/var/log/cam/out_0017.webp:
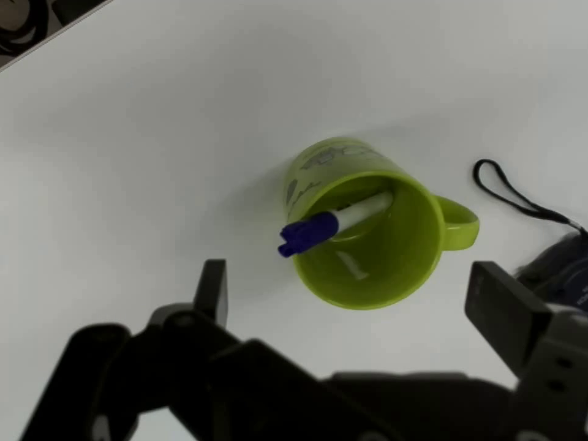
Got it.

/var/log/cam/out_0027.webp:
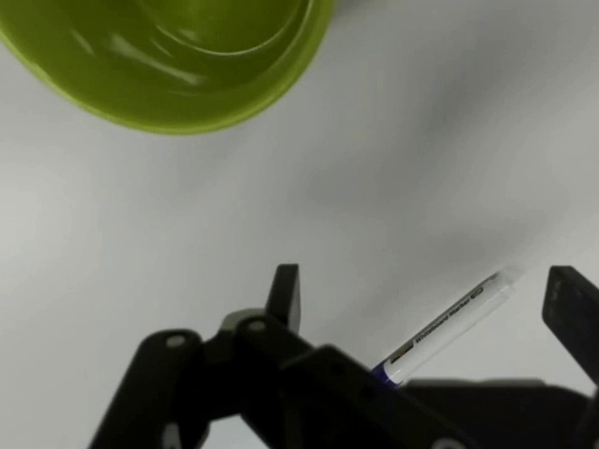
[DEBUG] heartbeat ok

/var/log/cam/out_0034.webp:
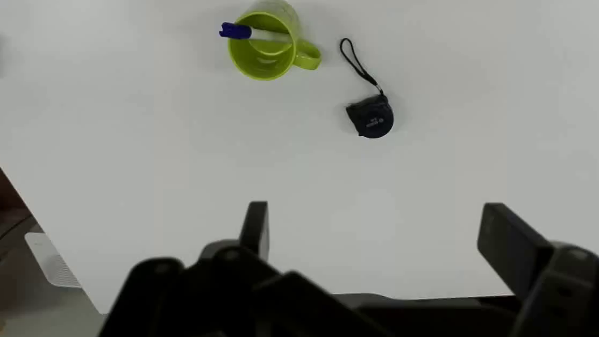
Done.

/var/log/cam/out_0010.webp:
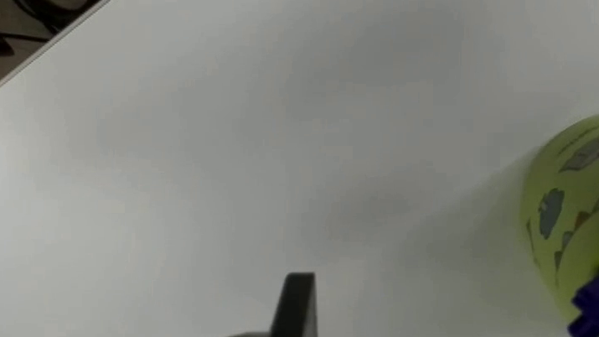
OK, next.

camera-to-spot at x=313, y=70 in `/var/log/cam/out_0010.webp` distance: 259 mm
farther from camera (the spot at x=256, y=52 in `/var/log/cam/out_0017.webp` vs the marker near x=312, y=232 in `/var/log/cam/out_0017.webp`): the spot at x=256, y=52 in `/var/log/cam/out_0017.webp`
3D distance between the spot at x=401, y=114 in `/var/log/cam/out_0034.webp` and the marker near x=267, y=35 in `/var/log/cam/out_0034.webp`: 251 mm
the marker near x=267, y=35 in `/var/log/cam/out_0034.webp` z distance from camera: 512 mm
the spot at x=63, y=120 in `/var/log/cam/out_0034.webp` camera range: 682 mm
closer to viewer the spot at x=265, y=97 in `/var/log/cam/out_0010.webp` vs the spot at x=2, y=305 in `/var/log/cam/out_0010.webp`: the spot at x=265, y=97 in `/var/log/cam/out_0010.webp`
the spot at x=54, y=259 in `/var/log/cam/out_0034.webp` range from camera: 1256 mm
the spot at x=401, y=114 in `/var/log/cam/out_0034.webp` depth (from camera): 630 mm
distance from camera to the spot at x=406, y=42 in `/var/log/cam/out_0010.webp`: 251 mm
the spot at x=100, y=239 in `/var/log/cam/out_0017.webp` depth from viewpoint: 340 mm
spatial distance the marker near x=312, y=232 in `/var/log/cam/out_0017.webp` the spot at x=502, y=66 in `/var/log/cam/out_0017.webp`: 196 mm
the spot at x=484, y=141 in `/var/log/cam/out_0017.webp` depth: 339 mm
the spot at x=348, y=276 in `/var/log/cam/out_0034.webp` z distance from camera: 847 mm
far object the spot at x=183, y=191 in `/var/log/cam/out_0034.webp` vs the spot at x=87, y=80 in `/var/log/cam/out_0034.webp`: the spot at x=183, y=191 in `/var/log/cam/out_0034.webp`
